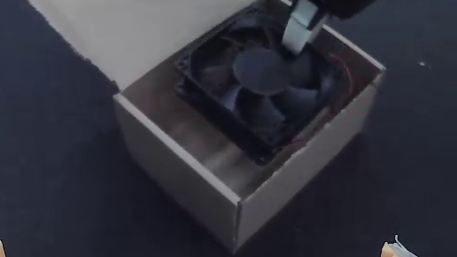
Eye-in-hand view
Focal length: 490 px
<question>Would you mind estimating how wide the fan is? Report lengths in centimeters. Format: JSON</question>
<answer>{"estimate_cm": 9.7}</answer>
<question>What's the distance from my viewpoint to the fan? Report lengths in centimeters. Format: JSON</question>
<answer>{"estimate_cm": 33.5}</answer>
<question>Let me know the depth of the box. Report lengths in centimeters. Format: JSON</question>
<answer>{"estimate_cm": 36.6}</answer>
